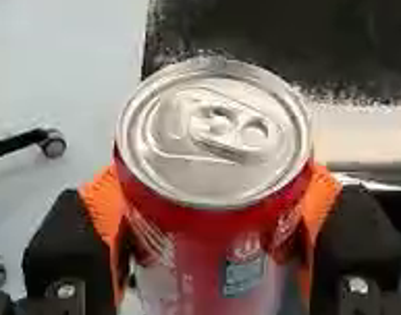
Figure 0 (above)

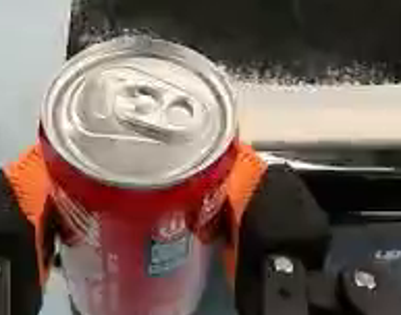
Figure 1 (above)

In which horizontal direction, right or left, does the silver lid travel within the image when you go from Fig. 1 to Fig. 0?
Right
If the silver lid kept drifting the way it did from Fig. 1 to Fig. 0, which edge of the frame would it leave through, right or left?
Right
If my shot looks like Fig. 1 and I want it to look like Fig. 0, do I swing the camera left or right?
Left
